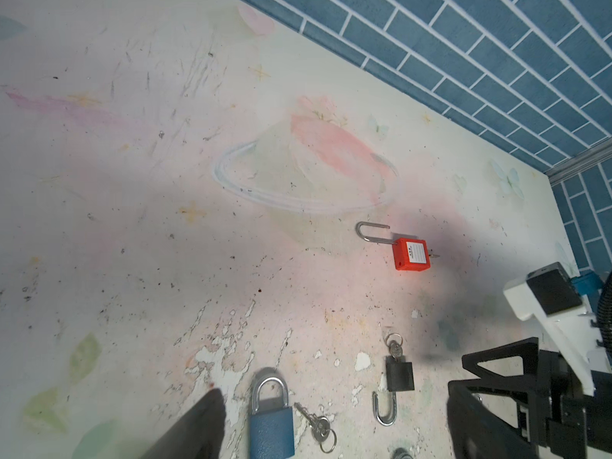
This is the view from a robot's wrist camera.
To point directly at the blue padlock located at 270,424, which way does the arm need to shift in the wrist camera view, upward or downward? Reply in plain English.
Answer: For pointing at the blue padlock located at 270,424, the required shift in the wrist image is down.
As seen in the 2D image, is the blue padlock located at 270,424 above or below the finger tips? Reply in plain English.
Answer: In the 2D image, the blue padlock located at 270,424 is below the finger tips.
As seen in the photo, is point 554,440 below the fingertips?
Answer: Yes.
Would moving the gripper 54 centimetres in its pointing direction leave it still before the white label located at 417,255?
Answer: no
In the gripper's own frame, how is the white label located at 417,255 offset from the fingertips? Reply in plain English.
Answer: The fingertips will meet the white label located at 417,255 after a gripper-frame move of 11.8 centimetres to the right, 7.9 centimetres down and 25.0 centimetres forward.
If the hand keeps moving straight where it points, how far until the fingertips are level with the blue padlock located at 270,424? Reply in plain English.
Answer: For the fingertips to be even with the blue padlock located at 270,424, the arm must advance 7.4 centimetres.
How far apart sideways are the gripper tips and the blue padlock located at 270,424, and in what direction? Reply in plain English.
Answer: Laterally, the blue padlock located at 270,424 lies away from the gripper tips by 5.2 centimetres to the left.
